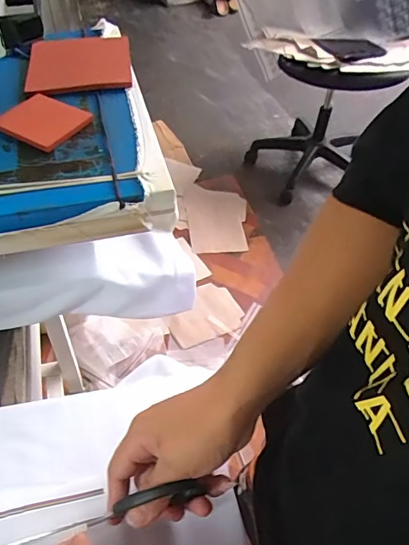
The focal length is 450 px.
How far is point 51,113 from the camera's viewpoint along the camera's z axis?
20.40 inches

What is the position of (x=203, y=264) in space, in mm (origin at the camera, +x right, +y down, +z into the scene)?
(-14, -27, 1702)

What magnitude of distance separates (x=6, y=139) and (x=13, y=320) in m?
0.21

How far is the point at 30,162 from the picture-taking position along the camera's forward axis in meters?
0.47

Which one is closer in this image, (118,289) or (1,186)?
(1,186)

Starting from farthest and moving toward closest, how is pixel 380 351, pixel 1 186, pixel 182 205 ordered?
pixel 182 205, pixel 1 186, pixel 380 351

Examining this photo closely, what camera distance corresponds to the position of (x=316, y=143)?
2.07 metres

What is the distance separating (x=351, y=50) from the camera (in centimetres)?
174.3

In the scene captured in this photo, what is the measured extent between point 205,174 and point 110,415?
177.8 cm

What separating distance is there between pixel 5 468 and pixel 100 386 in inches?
39.35

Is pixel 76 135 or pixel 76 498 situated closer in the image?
pixel 76 498

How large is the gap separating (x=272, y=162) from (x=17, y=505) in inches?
78.69

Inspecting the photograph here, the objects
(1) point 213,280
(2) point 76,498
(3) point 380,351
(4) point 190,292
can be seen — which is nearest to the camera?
(3) point 380,351

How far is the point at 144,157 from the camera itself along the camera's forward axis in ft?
1.58

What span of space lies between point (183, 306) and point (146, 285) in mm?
61

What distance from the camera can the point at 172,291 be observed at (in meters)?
0.57

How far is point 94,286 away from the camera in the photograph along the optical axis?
53.8 centimetres

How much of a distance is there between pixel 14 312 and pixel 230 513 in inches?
13.00

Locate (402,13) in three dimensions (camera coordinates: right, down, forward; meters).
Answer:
(0.706, -0.943, 1.802)

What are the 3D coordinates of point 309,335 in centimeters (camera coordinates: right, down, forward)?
(7.9, 5.0, 36.1)

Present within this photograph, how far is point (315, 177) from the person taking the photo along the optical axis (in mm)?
2061

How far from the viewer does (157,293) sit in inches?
22.01

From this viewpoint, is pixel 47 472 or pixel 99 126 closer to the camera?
pixel 47 472
